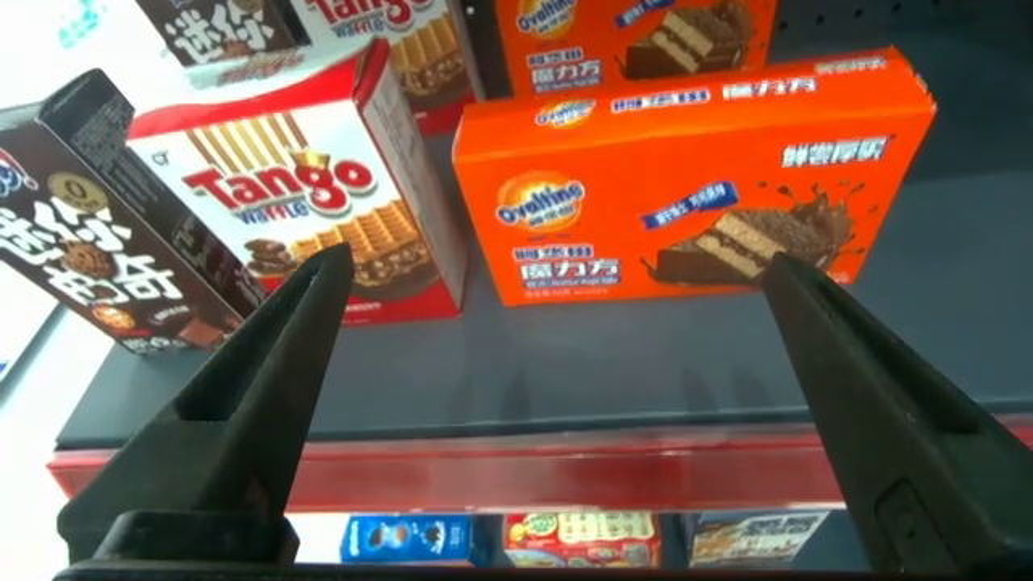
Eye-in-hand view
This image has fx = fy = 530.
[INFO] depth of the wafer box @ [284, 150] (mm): 198
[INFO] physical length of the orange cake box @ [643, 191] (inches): 6.7
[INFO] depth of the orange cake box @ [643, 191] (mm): 213
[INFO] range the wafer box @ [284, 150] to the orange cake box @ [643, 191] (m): 0.140
